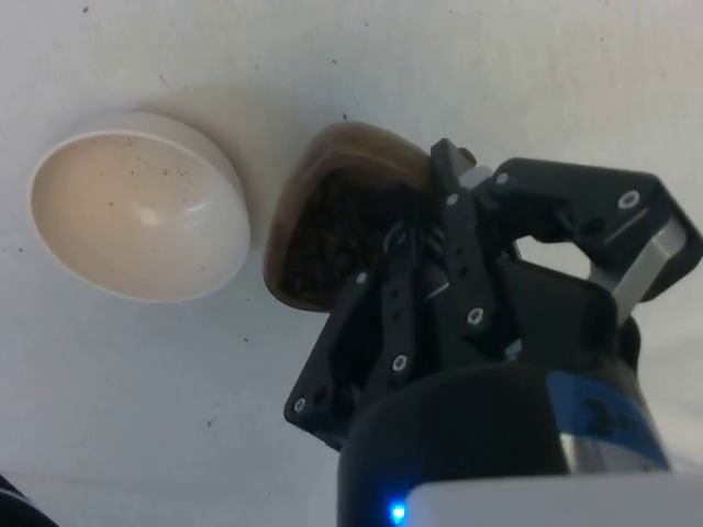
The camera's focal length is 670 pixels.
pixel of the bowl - x=136, y=208
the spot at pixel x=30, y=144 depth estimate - 0.401 m
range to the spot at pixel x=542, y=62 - 0.361 m
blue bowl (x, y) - not found
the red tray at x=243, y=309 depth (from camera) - not in view
